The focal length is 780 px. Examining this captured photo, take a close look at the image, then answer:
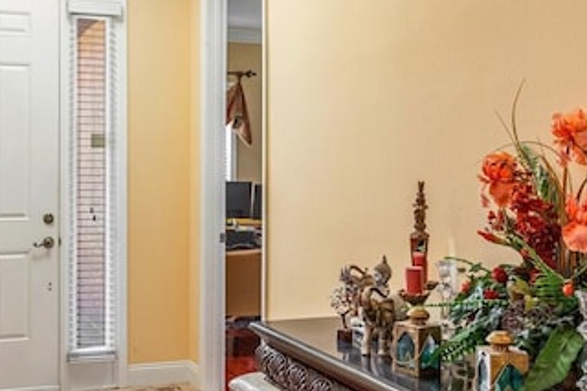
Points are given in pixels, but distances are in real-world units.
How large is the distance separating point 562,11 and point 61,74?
9.69 feet

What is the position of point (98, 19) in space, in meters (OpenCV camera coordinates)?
(-1.13, -1.02, 4.39)

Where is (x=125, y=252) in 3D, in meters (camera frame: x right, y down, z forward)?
(-0.98, 0.33, 4.48)

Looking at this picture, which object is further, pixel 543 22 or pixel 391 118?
pixel 391 118

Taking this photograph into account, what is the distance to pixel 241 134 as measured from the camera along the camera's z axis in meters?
7.50

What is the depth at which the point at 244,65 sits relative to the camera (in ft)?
25.0

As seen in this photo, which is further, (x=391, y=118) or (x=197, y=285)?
(x=197, y=285)

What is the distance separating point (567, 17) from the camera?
82.2 inches

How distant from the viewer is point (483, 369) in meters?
1.68

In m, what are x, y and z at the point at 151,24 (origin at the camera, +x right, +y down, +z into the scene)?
(-0.84, -1.01, 4.51)

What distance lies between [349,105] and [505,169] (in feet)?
3.56

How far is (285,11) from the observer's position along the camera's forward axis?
349 cm

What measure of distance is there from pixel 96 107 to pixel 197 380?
1.70m

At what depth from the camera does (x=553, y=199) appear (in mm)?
2024

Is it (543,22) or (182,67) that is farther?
(182,67)

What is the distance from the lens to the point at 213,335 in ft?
14.7

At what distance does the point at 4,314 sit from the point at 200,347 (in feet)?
3.69

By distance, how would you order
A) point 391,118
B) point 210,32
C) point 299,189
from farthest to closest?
point 210,32 → point 299,189 → point 391,118

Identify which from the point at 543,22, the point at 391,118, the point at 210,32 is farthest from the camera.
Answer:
the point at 210,32

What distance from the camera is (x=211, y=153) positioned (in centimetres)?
440

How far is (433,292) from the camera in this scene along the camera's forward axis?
2.58 m

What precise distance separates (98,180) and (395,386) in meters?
3.00

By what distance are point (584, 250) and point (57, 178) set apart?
126 inches
